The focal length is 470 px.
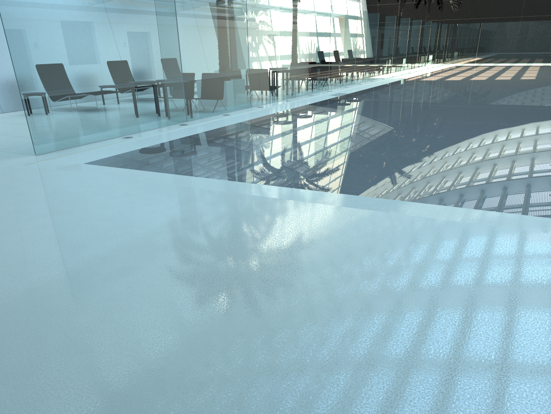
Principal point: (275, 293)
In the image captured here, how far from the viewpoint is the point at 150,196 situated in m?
5.23

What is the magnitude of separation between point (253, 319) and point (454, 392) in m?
1.19

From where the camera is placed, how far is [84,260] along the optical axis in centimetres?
367

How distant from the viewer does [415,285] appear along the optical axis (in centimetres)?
317

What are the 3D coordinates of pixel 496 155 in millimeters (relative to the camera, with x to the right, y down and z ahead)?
(3286, -2058, 6962)

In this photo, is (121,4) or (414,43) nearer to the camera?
(121,4)

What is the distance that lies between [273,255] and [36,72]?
5.88 m

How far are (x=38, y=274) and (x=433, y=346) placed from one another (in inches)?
110

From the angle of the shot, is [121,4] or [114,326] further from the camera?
[121,4]

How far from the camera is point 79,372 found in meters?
2.40

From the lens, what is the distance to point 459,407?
6.92 ft

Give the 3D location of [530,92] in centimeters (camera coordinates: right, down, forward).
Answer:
(827, -651, 1519)

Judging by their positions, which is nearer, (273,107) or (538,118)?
(538,118)

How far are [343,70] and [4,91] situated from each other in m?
11.7

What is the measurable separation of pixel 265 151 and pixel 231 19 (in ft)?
18.3

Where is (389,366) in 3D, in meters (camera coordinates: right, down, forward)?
(0.58, 0.37, 2.39)

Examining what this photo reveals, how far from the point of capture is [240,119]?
10872mm

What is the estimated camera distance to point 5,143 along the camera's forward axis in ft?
27.8

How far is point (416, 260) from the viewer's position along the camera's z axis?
355cm

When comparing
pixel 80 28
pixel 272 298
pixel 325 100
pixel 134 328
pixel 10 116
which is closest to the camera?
pixel 134 328

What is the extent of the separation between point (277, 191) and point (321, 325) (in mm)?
3016

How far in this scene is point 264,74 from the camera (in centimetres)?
1298

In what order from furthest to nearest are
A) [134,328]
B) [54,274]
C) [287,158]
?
1. [287,158]
2. [54,274]
3. [134,328]
